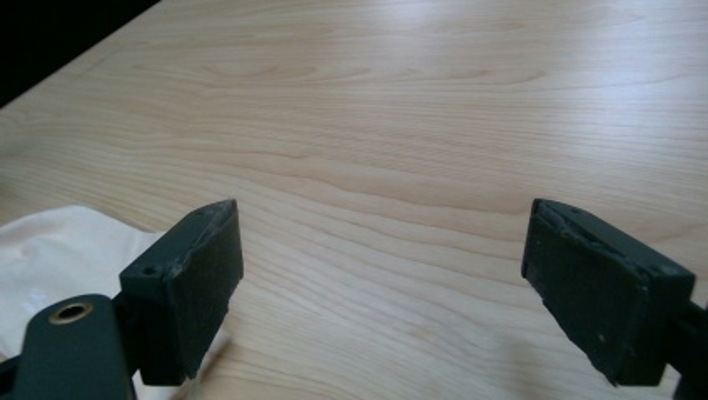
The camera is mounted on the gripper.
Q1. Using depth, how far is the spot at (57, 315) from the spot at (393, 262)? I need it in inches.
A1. 4.7 inches

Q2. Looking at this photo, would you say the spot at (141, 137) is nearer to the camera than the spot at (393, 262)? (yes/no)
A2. no

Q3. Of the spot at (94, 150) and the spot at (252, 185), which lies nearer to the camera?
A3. the spot at (252, 185)

